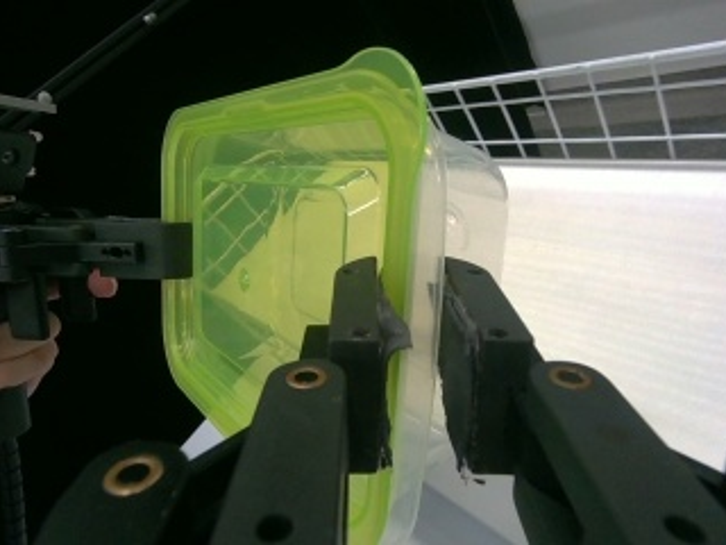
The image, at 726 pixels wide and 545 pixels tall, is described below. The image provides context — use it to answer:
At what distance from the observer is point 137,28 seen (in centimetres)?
98.7

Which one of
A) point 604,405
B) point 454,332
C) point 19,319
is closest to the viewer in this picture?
point 604,405

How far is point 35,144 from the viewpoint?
0.24m

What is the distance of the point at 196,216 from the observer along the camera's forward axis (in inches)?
8.16

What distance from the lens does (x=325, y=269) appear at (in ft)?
0.57

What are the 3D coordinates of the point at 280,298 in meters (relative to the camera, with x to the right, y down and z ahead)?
(-0.032, 0.010, 0.188)

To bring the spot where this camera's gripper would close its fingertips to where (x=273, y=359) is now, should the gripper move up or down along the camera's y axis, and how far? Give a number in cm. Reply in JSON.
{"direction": "down", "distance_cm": 2.7}

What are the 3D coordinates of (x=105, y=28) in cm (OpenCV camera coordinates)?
(-50.6, -47.9, 96.3)

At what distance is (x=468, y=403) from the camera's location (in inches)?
3.03

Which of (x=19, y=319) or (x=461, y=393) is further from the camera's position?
(x=19, y=319)

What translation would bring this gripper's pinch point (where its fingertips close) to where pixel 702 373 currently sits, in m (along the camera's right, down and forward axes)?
(0.097, 0.023, 0.041)

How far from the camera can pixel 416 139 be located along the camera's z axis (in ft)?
0.30

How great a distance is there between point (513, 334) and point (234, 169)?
0.474ft

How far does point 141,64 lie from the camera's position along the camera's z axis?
100.4cm

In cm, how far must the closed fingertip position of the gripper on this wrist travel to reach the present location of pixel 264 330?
9.8

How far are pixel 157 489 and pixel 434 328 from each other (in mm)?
57

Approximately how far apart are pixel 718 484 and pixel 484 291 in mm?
44

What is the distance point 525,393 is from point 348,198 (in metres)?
0.11

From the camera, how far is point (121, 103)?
99.9cm

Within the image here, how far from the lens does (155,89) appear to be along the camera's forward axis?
1.03 m

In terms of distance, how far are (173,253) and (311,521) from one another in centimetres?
19.1

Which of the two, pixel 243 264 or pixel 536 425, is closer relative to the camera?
pixel 536 425

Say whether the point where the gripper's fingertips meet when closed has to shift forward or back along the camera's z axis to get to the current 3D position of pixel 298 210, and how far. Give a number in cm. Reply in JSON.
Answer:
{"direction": "forward", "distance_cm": 6.5}

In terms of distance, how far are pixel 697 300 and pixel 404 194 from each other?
0.434 ft

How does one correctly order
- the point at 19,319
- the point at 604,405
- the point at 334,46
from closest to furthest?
the point at 604,405
the point at 19,319
the point at 334,46

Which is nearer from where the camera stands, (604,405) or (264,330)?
(604,405)

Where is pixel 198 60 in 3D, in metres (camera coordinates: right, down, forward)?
(-0.358, -0.462, 1.071)
